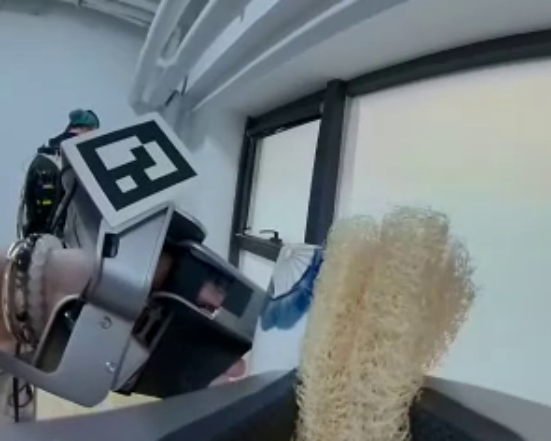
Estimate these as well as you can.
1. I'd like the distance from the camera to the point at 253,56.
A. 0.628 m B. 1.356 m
B.
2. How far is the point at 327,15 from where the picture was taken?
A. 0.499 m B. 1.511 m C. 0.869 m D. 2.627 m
C.
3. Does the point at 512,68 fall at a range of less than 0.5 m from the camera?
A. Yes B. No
B.
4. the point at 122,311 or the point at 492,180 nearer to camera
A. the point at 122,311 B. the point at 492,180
A.
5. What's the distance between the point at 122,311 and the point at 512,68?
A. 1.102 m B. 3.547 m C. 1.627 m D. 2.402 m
A.
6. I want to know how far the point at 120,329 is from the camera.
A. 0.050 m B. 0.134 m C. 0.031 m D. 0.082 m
B.
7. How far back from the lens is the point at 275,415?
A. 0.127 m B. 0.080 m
B.
